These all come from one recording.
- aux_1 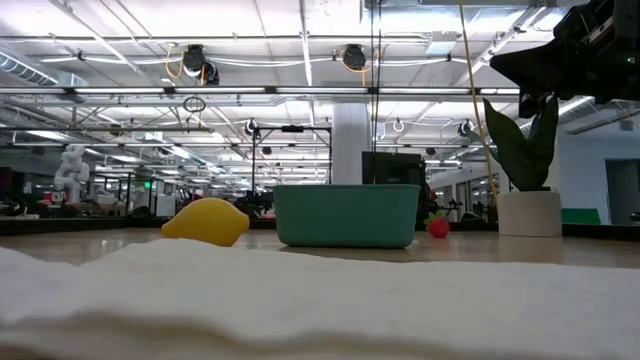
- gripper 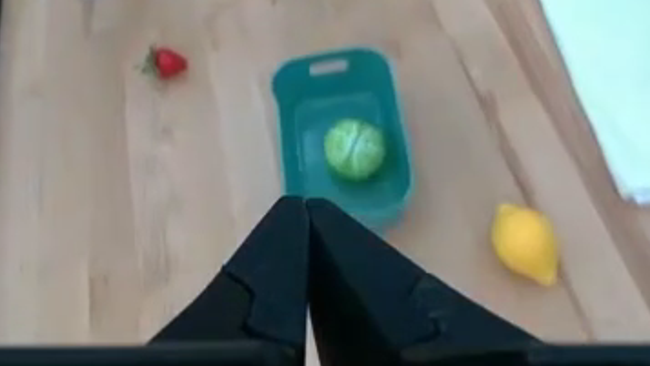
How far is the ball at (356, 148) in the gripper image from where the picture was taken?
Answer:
0.480 m
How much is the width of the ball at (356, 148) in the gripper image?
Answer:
0.049 m
